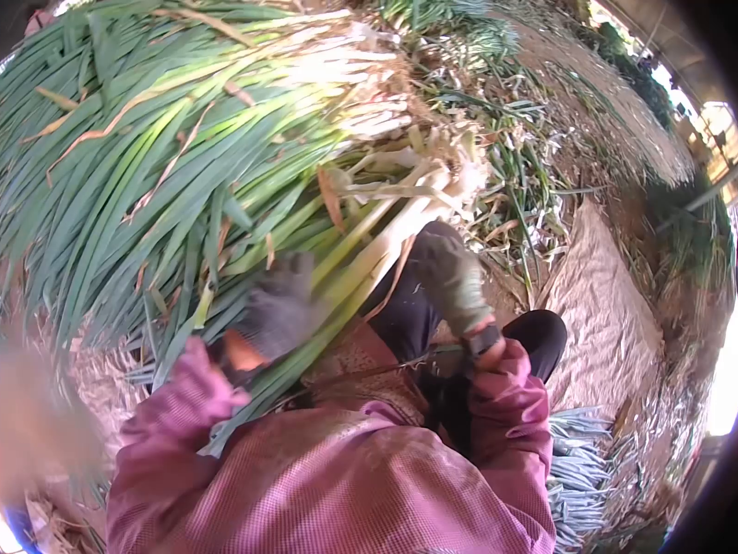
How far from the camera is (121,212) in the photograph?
274mm

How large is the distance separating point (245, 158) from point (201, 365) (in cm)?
31.8

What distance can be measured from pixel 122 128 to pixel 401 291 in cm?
51.2

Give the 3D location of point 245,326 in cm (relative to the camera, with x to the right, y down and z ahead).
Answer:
(-13.9, 5.7, 29.7)

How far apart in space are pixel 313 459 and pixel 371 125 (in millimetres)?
602

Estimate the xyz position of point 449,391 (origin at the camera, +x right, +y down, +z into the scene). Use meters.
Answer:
(0.149, 0.202, 0.463)

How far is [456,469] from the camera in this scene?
0.736 ft

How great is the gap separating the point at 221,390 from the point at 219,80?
0.454 m

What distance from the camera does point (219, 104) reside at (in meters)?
0.323

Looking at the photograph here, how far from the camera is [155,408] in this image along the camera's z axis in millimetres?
229

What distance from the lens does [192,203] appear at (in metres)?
0.352

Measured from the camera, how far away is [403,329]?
476mm

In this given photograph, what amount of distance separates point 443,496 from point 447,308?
0.759 ft

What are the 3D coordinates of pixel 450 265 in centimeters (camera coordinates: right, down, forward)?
(10.5, -1.4, 35.6)

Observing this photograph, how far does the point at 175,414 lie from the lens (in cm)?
23.5

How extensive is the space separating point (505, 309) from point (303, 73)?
0.979 meters

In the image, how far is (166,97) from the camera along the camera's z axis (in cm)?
27.4

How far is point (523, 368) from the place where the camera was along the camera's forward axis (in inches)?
12.78
